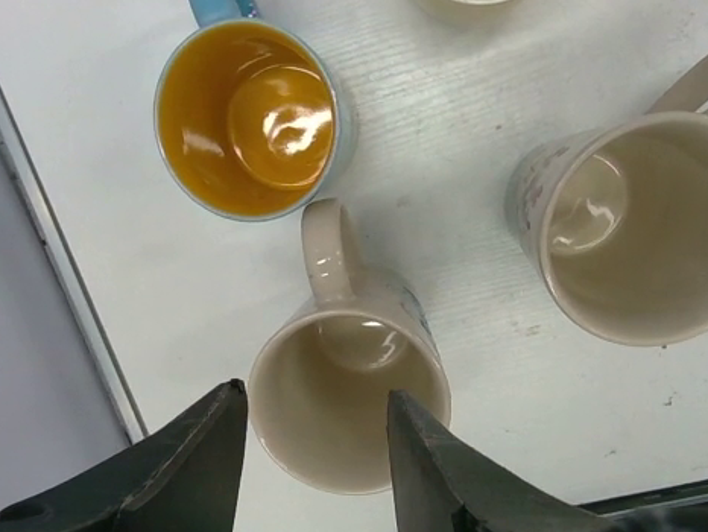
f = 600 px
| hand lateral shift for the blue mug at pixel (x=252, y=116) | left: 4.7 centimeters |
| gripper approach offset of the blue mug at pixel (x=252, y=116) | 24.7 centimeters |
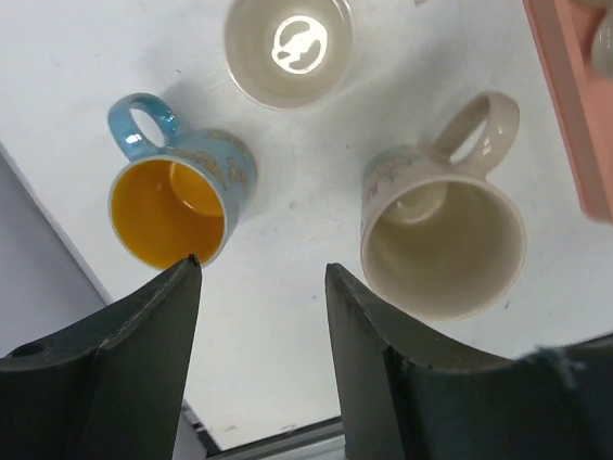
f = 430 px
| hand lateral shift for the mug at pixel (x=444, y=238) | right: 13.8 centimeters |
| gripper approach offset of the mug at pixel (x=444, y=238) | 12.5 centimeters |
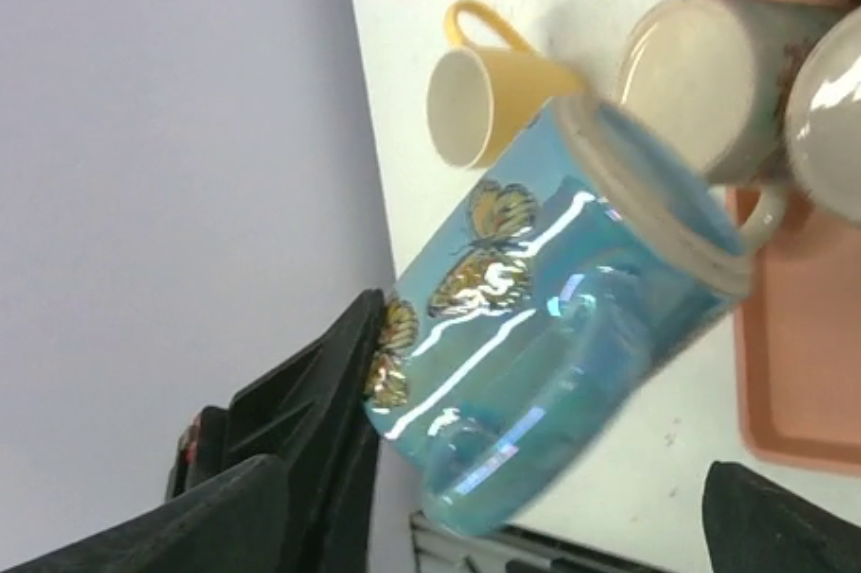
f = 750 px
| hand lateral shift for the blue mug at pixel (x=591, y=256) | right: 2.4 centimeters |
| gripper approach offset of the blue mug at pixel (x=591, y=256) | 6.8 centimeters |
